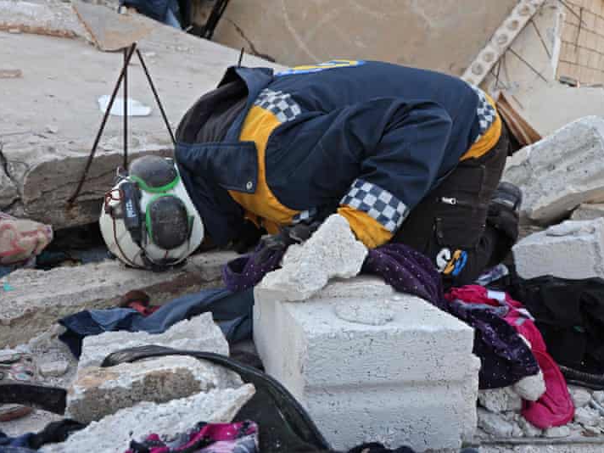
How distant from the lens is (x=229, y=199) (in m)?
2.78

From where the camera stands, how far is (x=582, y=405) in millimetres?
2368

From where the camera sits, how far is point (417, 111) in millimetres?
2403

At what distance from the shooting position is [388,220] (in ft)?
7.60

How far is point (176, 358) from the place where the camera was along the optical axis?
66.1 inches

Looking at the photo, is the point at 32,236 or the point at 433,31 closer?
the point at 32,236

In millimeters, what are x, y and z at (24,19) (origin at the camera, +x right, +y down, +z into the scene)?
(-2794, -2078, 6649)

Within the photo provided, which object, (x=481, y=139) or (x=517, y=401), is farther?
(x=481, y=139)

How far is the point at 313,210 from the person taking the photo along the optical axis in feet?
8.37

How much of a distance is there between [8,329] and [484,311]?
176 centimetres

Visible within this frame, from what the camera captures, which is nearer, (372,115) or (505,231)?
(372,115)

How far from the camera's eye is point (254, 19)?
8.91m

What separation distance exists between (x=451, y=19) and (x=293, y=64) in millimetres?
2121

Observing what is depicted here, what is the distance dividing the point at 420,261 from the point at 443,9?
6.45m

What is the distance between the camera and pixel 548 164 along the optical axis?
4057 millimetres

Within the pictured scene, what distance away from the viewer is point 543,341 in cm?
258

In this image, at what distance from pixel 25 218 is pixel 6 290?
85 centimetres

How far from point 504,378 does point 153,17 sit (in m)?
7.41

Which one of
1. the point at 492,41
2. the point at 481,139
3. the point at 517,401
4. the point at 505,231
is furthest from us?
the point at 492,41

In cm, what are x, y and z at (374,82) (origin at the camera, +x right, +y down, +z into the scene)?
(29, -57, 263)

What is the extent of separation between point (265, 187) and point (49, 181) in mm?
1588

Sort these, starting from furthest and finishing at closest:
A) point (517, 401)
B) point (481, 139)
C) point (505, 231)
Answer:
point (505, 231), point (481, 139), point (517, 401)

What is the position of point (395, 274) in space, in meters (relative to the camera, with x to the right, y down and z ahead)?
(0.29, 0.15, 2.05)
